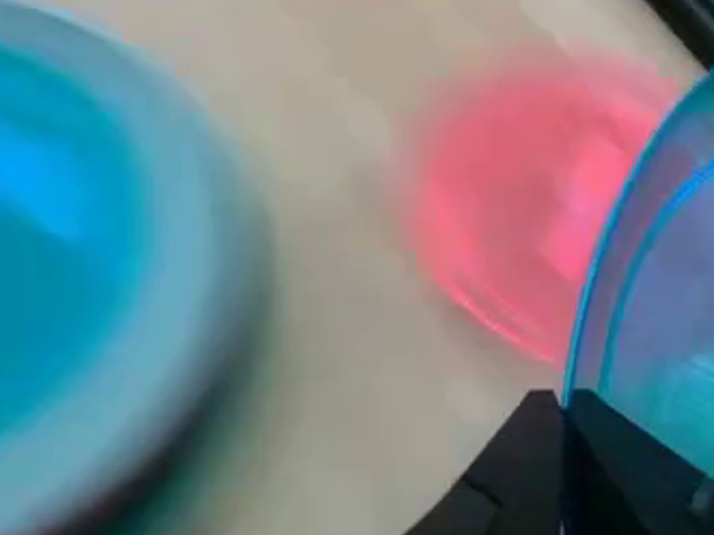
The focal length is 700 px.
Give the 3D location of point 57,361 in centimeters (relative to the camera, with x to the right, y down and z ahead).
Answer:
(-8.4, 2.8, 21.9)

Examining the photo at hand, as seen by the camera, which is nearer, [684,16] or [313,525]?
[313,525]

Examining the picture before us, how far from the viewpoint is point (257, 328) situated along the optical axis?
0.266 meters

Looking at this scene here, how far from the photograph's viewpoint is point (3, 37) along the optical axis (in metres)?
0.253

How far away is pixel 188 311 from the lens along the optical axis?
0.689ft

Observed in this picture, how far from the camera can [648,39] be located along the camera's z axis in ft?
1.059

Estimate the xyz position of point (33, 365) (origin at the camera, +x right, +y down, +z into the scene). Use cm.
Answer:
(-9.1, 2.9, 22.0)

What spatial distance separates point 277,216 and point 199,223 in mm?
65

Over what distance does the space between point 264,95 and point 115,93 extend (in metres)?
0.076

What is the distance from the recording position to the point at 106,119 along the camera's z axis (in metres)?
0.246

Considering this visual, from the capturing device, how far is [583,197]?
28.4 centimetres

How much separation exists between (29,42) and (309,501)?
17.7cm

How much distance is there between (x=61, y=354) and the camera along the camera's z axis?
0.219m

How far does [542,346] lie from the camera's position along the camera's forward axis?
0.850 feet

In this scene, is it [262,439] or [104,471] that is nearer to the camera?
[104,471]

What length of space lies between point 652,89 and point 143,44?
22.5cm

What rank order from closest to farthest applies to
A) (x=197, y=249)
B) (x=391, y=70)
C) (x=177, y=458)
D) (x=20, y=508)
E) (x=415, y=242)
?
(x=20, y=508)
(x=197, y=249)
(x=177, y=458)
(x=415, y=242)
(x=391, y=70)

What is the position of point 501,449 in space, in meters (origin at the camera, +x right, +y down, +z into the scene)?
(0.017, 0.021, 0.079)

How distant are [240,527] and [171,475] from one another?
1.15 inches

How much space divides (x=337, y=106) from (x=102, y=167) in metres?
0.105

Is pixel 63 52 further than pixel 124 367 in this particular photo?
Yes

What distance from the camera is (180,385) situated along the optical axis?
0.206 m

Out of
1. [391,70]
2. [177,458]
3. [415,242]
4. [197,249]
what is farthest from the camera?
[391,70]
